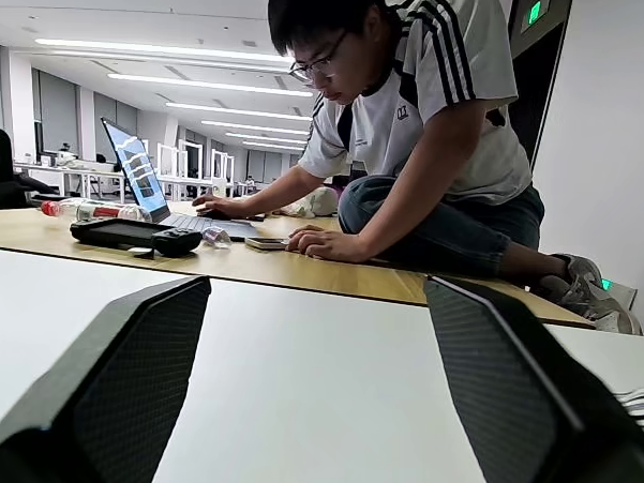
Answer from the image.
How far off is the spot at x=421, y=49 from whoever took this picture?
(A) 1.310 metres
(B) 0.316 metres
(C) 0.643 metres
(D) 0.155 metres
(C) 0.643 metres
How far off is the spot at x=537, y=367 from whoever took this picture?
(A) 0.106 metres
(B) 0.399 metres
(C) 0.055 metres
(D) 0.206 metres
(C) 0.055 metres
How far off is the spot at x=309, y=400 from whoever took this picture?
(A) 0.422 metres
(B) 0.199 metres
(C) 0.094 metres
(B) 0.199 metres
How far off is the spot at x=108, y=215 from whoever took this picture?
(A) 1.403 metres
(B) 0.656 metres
(B) 0.656 metres
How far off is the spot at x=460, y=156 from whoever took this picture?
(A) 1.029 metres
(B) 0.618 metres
(B) 0.618 metres
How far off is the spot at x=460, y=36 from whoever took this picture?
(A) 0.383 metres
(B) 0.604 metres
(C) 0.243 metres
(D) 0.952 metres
(B) 0.604 metres
